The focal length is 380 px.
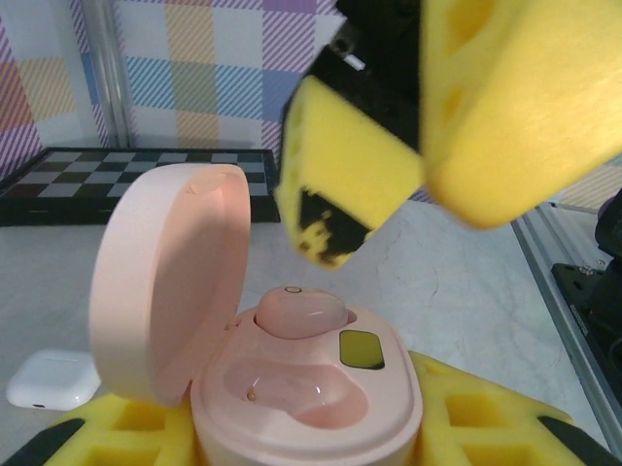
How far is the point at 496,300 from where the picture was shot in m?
0.404

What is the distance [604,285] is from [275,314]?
1.334 ft

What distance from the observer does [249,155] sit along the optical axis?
0.622 m

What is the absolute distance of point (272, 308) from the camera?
85mm

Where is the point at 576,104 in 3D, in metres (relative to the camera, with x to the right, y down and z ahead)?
(0.036, -0.017, 0.050)

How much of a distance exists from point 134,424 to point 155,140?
789mm

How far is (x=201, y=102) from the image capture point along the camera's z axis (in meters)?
0.707

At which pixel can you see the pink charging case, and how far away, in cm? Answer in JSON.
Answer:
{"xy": [311, 389], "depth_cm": 6.6}

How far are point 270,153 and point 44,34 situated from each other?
1.284 ft

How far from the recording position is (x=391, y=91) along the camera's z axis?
137 millimetres

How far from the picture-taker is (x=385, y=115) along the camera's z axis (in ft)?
0.439

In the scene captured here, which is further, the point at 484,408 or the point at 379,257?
the point at 379,257

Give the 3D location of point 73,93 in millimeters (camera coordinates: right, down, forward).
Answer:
(-402, -244, 655)

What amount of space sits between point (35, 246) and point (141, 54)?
42.4cm

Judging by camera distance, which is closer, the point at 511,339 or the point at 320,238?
the point at 320,238

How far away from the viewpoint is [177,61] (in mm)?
681

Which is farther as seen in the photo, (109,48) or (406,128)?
(109,48)

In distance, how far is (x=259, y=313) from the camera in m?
0.086
